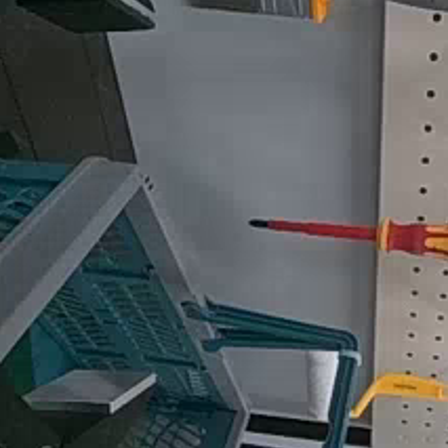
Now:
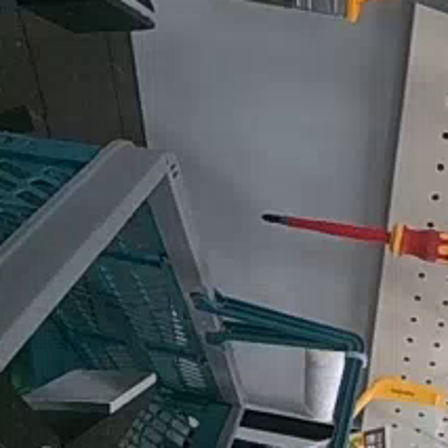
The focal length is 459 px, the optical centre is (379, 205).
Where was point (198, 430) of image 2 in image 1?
[205, 437]
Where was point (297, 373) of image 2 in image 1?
[299, 373]
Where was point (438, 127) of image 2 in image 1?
[420, 120]
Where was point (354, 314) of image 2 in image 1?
[354, 313]
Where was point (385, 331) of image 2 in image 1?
[386, 327]
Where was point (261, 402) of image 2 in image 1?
[265, 406]
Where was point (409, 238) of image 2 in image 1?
[395, 233]
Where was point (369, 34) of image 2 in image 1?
[344, 33]
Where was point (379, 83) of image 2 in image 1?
[358, 81]
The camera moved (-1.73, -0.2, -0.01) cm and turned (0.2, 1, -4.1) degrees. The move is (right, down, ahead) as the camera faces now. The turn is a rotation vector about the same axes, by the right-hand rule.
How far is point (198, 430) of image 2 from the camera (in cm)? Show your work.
Same point in image 1: (205, 437)
Lens distortion: small
Without the rotation = (205, 437) rotated by (-0.2, -1, 4.1) degrees = (179, 427)
Parallax in x = 179 - 198 = -19 px
Pixels from centre = 179 - 379 = -200 px
Depth = (focal length * move right - pixels from centre * move ahead) / parallax = (459 * (-1.73) - (-200) * (-0.01)) / (-19) = (-794.07 - 2) / (-19) = -796.07 / (-19) = 41.9 cm
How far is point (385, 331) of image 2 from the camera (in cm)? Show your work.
Same point in image 1: (386, 327)
Lens distortion: small
Without the rotation = (386, 327) rotated by (-0.2, -1, 4.1) degrees = (369, 329)
Parallax in x = 369 - 385 = -16 px
Pixels from centre = 369 - 379 = -10 px
Depth = (focal length * move right - pixels from centre * move ahead) / parallax = (459 * (-1.73) - (-10) * (-0.01)) / (-16) = (-794.07 - 0.1) / (-16) = -794.17 / (-16) = 49.6 cm
